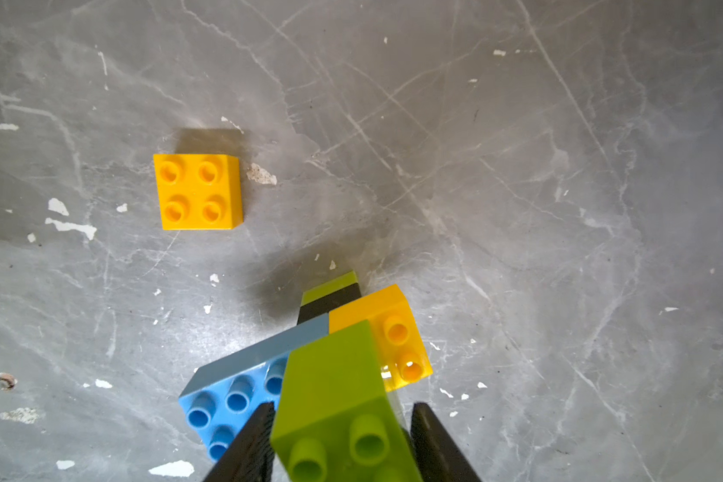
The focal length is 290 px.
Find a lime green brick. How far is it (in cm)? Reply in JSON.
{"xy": [339, 439], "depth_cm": 7.0}
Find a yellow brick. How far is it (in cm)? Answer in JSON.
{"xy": [197, 180], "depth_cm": 13.0}
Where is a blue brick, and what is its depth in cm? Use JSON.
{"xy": [235, 383], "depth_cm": 11.4}
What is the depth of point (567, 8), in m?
0.146
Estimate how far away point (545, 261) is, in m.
0.174
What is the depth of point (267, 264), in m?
0.162
